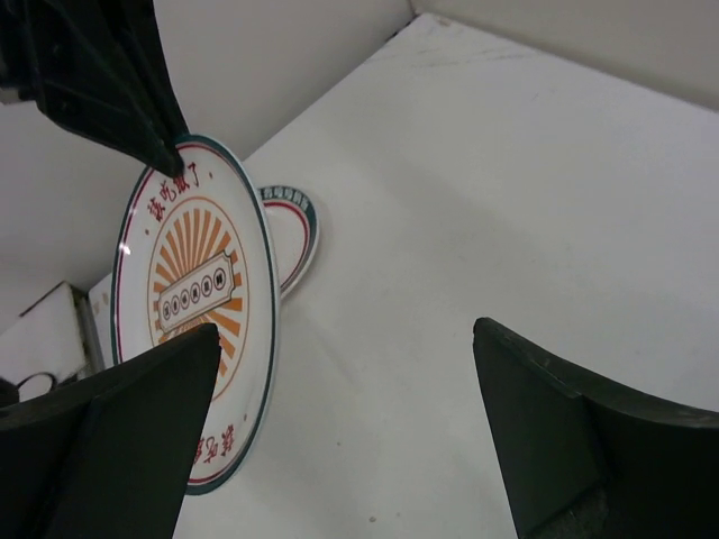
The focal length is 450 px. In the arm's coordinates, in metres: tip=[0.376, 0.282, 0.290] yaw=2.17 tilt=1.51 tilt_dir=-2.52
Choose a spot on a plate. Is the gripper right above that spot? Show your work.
Plate: at (288, 207)
Spot straight below the gripper: (475, 478)
Gap right in the image ~ -0.184 m
Gap up in the image ~ 0.333 m
Image right, in the arm's axes = (cos(yaw), sin(yaw)) = (cos(2.17), sin(2.17)) = (-0.564, 0.826)
Image up, in the arm's axes = (-sin(yaw), cos(yaw)) = (-0.826, -0.564)
Move = gap right * image right + gap up * image up = -0.184 * (-0.564, 0.826) + 0.333 * (-0.826, -0.564) = (-0.171, -0.340) m
Target = tip + move = (0.376, 0.282) + (-0.171, -0.340) = (0.205, -0.058) m
Distance to move = sqrt((-0.171)**2 + (-0.340)**2) = 0.381 m
Lined up (within 0.02 m)? 0.381 >= 0.02, so no
